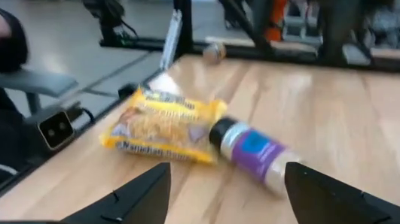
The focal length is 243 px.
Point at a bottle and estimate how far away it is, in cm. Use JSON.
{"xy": [255, 152], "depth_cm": 25.7}
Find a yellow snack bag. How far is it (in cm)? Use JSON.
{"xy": [163, 124], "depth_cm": 30.2}
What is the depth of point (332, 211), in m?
0.072
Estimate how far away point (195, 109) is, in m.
0.331
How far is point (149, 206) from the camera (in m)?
0.077
